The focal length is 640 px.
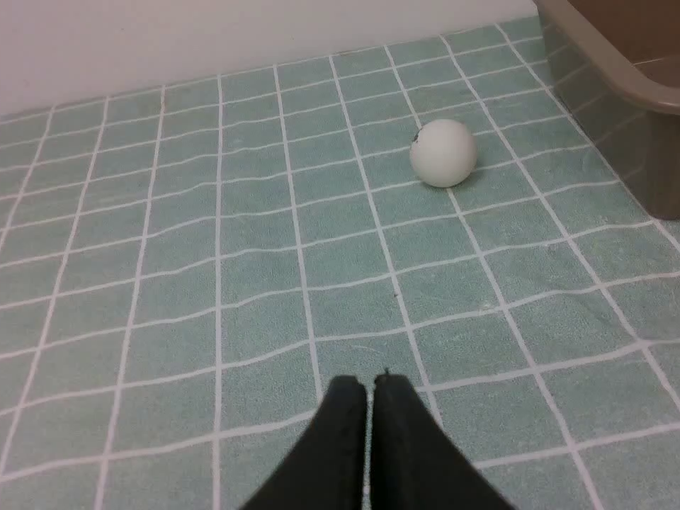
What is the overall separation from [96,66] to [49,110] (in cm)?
5.5

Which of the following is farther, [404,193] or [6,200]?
[6,200]

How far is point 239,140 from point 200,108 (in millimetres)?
68

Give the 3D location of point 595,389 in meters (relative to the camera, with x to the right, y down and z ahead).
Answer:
(0.109, 0.058, 0.271)

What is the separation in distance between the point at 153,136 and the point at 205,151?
0.054 meters

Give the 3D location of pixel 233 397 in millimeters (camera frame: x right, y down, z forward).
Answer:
(-49, 66, 296)

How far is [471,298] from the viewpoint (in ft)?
1.051

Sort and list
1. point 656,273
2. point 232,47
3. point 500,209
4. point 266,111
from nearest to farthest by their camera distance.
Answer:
1. point 656,273
2. point 500,209
3. point 266,111
4. point 232,47

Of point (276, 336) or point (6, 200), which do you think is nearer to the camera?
point (276, 336)

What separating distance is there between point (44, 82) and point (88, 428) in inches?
14.56

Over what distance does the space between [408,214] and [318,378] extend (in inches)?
5.00

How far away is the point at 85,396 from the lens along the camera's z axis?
310mm

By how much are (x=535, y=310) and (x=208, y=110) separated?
32.0 centimetres

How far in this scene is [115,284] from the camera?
14.52 inches

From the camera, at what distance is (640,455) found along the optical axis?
0.246 metres

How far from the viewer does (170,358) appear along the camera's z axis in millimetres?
320

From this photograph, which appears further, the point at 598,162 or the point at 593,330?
the point at 598,162

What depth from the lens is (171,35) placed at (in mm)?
540

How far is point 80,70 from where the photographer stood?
55.0cm

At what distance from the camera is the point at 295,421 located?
281 mm

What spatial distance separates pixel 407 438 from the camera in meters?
0.090

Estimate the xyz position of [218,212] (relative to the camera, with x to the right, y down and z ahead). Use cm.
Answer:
(-7.7, -2.7, 40.8)

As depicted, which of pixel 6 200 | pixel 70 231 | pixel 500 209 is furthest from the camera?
pixel 6 200
